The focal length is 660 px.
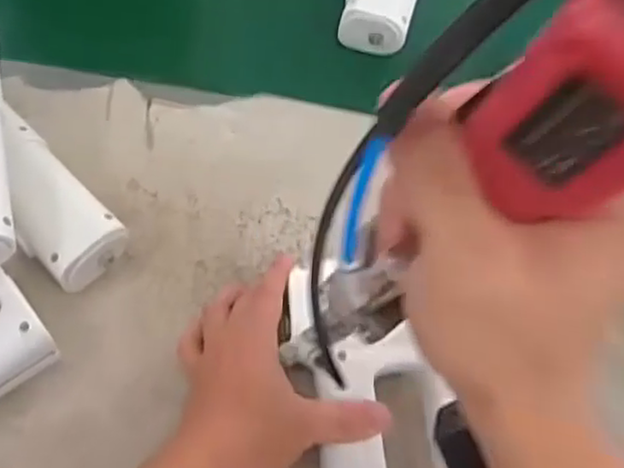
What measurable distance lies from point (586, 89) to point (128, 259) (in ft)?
1.35

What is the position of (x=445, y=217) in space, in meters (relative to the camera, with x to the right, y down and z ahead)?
(0.036, -0.006, 0.202)

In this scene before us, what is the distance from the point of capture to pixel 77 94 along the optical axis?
1.852 feet

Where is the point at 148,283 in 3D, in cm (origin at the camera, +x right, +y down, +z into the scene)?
(-12.8, 3.7, 50.4)

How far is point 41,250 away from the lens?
44.7cm

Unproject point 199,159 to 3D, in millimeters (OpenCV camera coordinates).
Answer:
(-98, -65, 556)

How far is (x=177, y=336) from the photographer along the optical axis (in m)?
0.48

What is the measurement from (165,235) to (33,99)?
0.19 m

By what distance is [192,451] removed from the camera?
406 mm

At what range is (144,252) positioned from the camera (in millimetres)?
516

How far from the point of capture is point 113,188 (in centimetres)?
53.2

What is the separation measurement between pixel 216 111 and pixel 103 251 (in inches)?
6.88

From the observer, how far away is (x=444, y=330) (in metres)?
0.21

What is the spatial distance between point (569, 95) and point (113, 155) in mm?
448

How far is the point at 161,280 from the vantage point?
0.51 metres

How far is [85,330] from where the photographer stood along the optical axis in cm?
47.8
